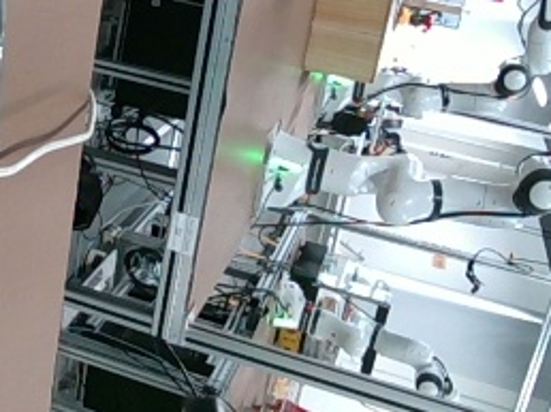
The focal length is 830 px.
**If I'm looking through this camera, how far away is the spot at pixel (16,152) in meters? Leave out the unit.**
0.68

**Any idea how far the spot at pixel (547,167) is from the spot at pixel (16,152) in meters? Leave out the unit.**
1.62

**I'd like to know the distance between the spot at pixel (246,65) and the spot at pixel (250,30). (Unit: meters) Leave out the unit.**
0.08

**Find which of the spot at pixel (233,97) and the spot at pixel (547,167) lies farther from the camera.**
spot at pixel (547,167)

**between the spot at pixel (246,65) and the spot at pixel (13,220) which is further from camera**
spot at pixel (246,65)

**How far is the spot at pixel (206,191) from where the picture was taken in meters? Leave out the unit.**
1.55

